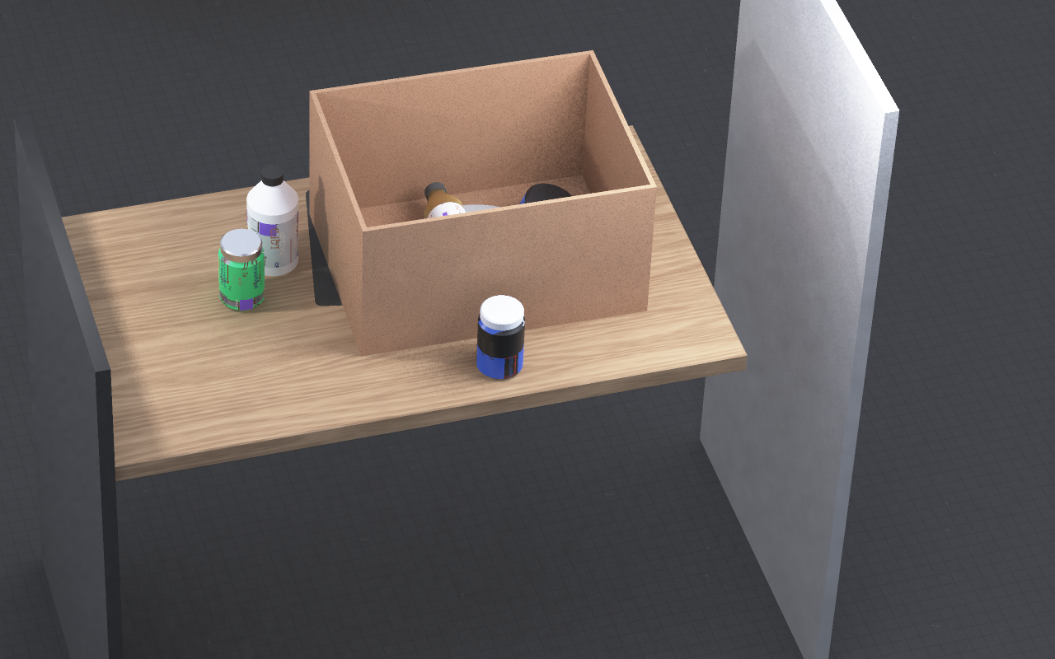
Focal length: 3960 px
Say the depth of the bottle at (x=274, y=220). approximately 5.34 m
I'd like the distance from the camera to the jar at (x=500, y=337). approximately 5.21 m
Am I right that the spot at (x=709, y=6) is closer to the camera than the spot at (x=192, y=615), or not? Yes or no? no
How far is the spot at (x=485, y=253) from where the picture was taken? approximately 5.23 m
Tell me the distance from the viewpoint to the spot at (x=338, y=257). approximately 5.34 m
